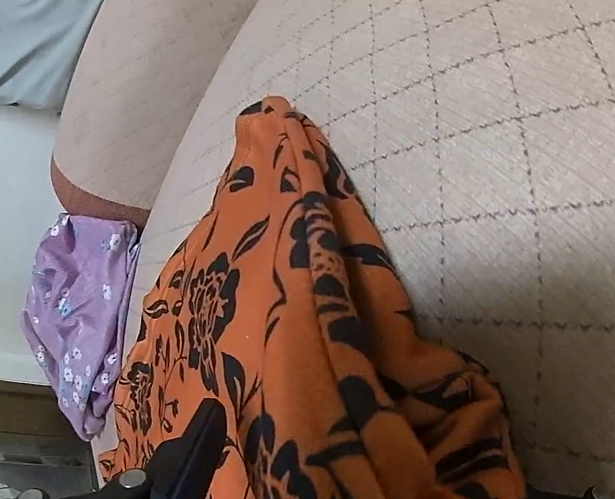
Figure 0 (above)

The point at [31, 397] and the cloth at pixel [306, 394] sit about 145 centimeters from each other.
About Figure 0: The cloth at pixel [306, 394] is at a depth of 9 centimeters.
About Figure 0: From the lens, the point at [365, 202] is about 17 centimeters away.
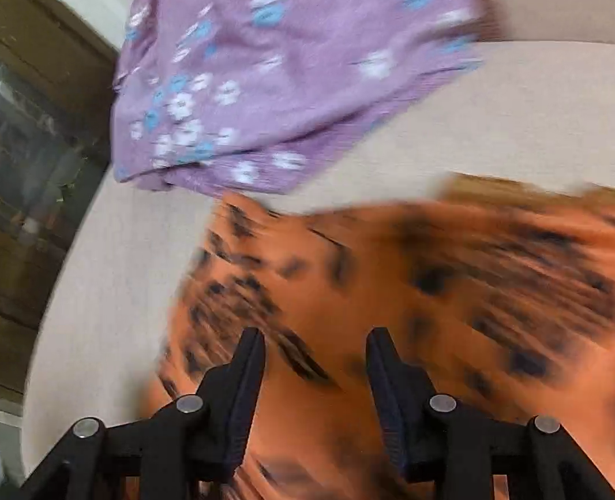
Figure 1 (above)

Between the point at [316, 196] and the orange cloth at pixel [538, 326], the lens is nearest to the orange cloth at pixel [538, 326].
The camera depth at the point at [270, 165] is 31 centimeters.
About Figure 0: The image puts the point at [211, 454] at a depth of 9 centimeters.
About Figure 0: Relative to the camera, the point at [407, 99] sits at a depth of 16 centimeters.
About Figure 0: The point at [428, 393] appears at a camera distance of 10 centimeters.
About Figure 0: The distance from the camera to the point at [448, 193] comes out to 14 centimeters.
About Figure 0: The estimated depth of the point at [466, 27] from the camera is 14 centimeters.
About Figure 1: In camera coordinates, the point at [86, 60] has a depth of 76 centimeters.
